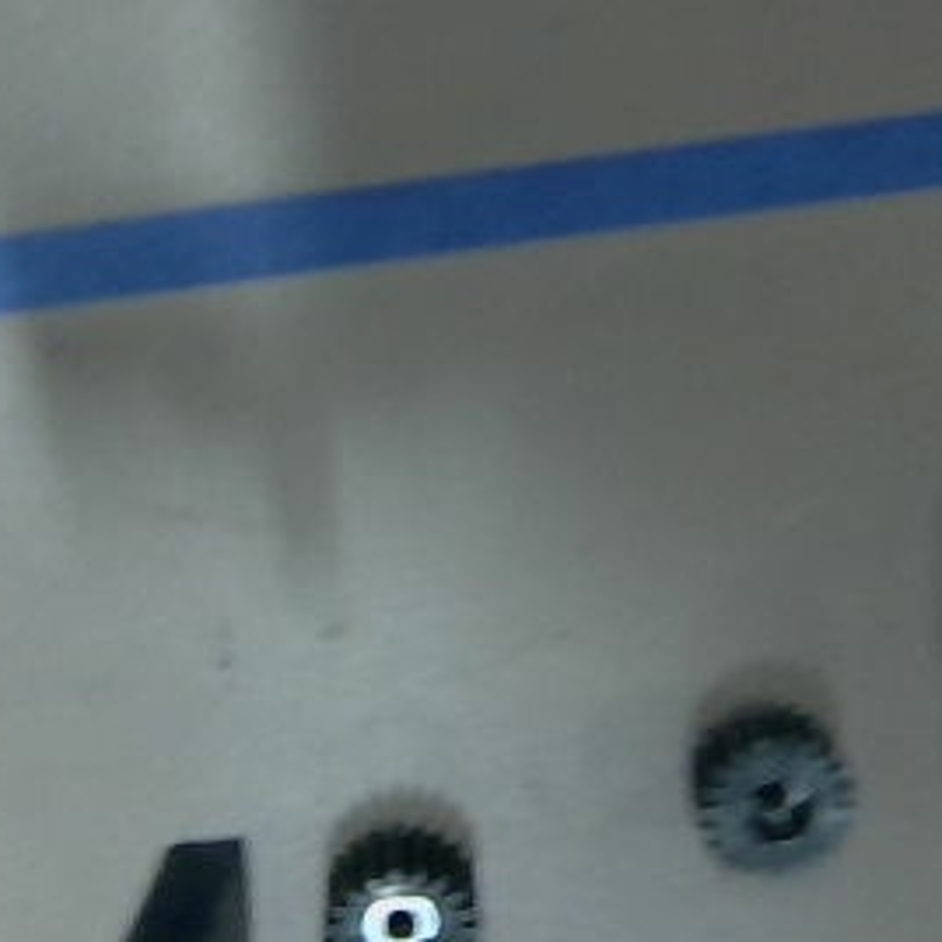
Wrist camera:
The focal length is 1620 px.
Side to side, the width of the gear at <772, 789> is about 2.1cm.
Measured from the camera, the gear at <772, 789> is 22.6cm away.
